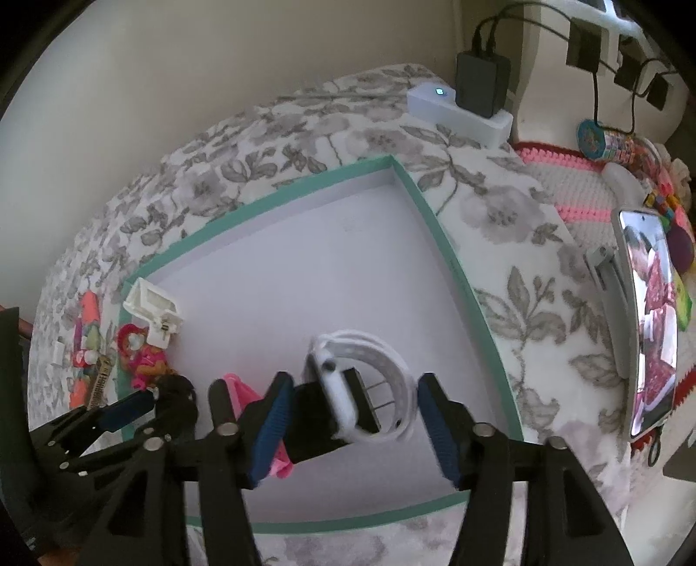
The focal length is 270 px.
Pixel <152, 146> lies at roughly 14 in from the camera.
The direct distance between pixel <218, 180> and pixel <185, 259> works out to 4 in.
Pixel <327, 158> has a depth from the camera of 9 in.
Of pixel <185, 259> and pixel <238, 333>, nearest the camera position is pixel <238, 333>.
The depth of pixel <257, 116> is 12 in.
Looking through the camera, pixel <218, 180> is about 10 in away.
